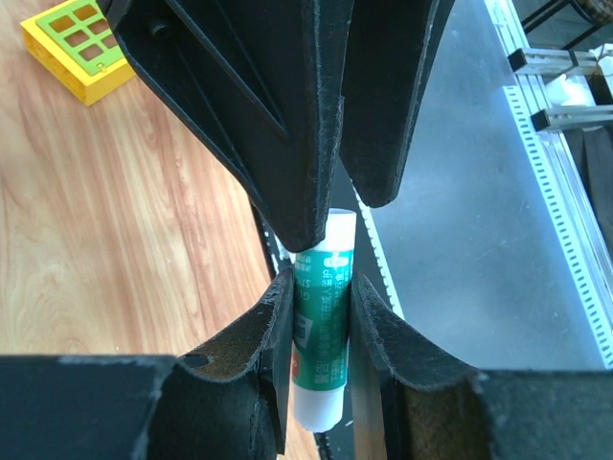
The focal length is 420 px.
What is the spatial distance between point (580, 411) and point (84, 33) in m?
0.407

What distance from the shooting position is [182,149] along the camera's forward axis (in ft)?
1.272

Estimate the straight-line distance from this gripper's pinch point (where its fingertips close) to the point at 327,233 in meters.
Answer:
0.028

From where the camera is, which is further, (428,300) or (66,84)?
(428,300)

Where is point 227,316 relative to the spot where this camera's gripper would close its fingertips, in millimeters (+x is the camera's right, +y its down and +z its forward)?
(-75, 57, 218)

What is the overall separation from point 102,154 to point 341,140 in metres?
0.272

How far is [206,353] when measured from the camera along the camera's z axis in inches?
3.13

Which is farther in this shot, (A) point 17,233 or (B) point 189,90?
(A) point 17,233

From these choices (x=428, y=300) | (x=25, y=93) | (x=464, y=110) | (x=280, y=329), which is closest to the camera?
(x=280, y=329)

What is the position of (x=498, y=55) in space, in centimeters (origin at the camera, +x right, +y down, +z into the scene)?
(31.6, -28.8, 66.4)

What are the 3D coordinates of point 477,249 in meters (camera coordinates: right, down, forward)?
(0.222, 0.025, 0.526)

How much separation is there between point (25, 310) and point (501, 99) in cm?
66.1

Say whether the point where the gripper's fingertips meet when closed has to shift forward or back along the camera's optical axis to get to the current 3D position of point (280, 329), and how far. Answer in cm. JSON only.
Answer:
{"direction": "back", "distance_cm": 5.3}

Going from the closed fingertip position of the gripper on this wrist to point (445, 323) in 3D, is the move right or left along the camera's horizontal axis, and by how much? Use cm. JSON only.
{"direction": "right", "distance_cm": 15.6}

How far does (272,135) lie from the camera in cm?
11.1

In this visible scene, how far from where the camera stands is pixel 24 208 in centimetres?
32.1

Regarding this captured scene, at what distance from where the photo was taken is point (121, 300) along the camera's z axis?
33.3cm

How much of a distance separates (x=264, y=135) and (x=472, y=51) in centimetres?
63.9

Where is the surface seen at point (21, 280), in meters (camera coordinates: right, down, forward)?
(-0.207, 0.037, 0.308)

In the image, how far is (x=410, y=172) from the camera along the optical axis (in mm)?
507

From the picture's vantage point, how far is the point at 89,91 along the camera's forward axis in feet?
1.121

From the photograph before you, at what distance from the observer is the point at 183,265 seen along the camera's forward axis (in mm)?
362

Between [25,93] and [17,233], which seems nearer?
[17,233]

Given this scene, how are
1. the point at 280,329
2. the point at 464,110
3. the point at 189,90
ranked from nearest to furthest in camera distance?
the point at 280,329 → the point at 189,90 → the point at 464,110

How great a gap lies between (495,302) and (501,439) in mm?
543

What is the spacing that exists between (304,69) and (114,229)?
0.298 meters

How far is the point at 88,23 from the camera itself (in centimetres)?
34.3
